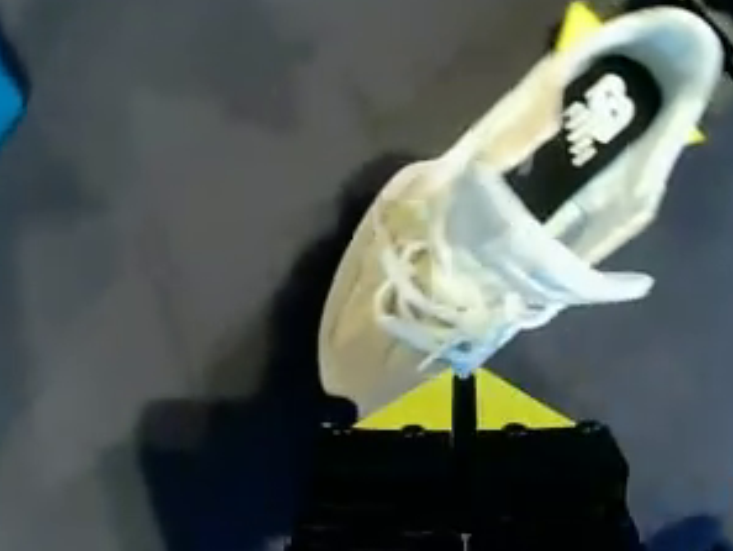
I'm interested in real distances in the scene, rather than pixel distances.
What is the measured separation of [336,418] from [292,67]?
227 mm

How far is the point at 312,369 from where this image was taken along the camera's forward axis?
13.05 inches

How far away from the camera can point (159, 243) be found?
32.5 centimetres

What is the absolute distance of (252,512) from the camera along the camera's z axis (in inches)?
13.36

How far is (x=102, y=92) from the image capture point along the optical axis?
31.7 cm

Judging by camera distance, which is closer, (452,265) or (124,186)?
(452,265)

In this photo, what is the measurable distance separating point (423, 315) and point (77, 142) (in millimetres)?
265

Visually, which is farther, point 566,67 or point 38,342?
point 38,342

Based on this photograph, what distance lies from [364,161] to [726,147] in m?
0.28

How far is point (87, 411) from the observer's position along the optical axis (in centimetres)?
33.4

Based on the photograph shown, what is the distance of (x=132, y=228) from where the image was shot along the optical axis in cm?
32.5

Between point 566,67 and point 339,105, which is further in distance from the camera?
point 339,105

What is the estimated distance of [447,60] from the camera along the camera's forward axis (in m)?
0.32

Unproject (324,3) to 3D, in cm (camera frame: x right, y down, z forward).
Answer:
(-3.4, -17.7, 31.4)

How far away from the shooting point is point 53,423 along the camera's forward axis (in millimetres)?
335

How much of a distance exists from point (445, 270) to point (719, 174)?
253 mm

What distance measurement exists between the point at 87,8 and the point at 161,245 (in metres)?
0.19

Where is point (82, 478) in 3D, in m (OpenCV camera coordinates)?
(-0.222, 0.163, 0.339)

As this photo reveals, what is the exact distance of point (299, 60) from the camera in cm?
31.7

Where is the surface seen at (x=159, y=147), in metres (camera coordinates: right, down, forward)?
(-0.140, -0.078, 0.321)

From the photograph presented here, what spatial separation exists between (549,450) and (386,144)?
0.26 metres
